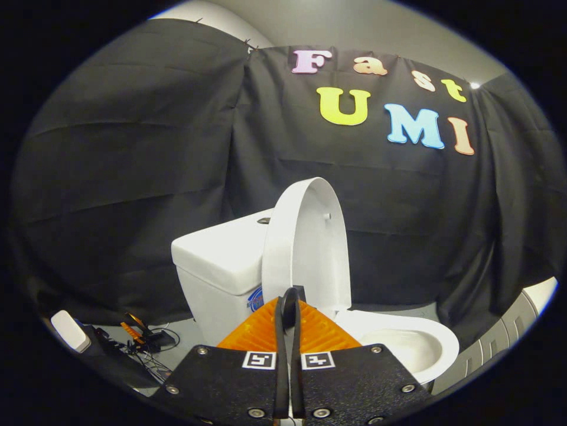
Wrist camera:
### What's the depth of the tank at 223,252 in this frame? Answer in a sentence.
In this image, the depth of the tank at 223,252 is roughly 19.0 cm.

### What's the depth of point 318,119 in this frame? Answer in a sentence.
In this image, the depth of point 318,119 is roughly 97.0 cm.

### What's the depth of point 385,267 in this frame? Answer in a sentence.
In this image, the depth of point 385,267 is roughly 92.4 cm.

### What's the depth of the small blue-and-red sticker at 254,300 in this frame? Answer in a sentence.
In this image, the depth of the small blue-and-red sticker at 254,300 is roughly 18.2 cm.

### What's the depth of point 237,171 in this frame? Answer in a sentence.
In this image, the depth of point 237,171 is roughly 103.8 cm.

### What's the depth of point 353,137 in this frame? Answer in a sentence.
In this image, the depth of point 353,137 is roughly 93.6 cm.

